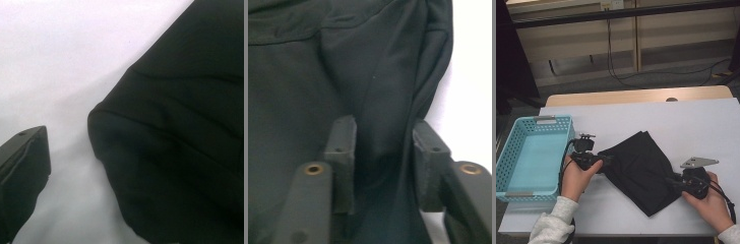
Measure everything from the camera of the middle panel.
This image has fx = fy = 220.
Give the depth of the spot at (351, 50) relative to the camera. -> 16.1 cm
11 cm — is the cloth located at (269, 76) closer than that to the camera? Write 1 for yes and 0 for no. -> 0
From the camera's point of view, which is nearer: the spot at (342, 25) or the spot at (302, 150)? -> the spot at (302, 150)
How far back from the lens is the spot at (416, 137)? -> 8.6 cm
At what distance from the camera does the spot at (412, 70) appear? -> 12.7 cm
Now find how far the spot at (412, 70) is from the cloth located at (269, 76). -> 11.2 cm
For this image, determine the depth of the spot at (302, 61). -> 17.3 cm
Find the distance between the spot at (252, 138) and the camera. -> 14.4 cm
